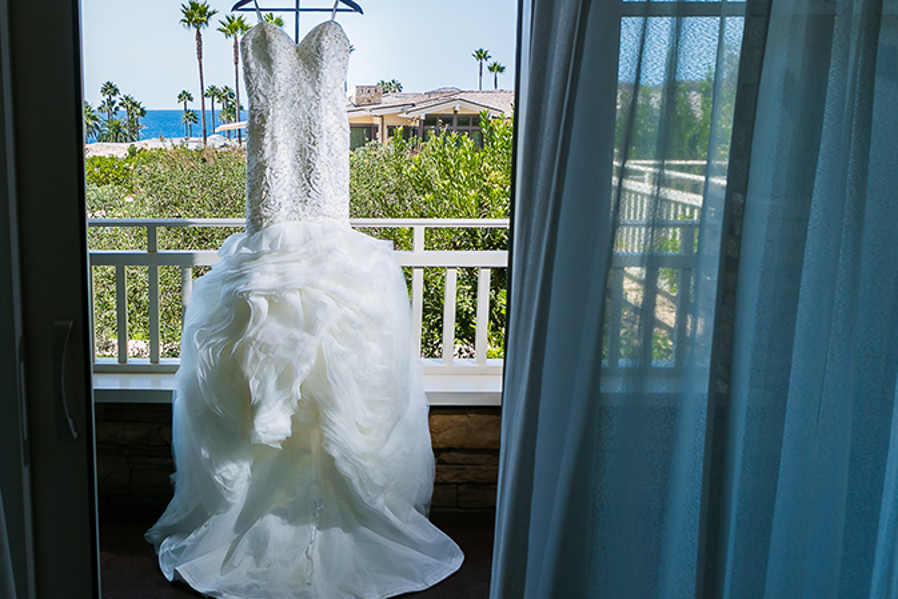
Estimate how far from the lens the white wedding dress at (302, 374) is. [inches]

Its depth is about 130.3 inches.

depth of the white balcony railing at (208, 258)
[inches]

Close to 162.1 inches.

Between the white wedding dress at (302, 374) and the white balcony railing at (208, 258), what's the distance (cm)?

Approximately 96.0 centimetres.

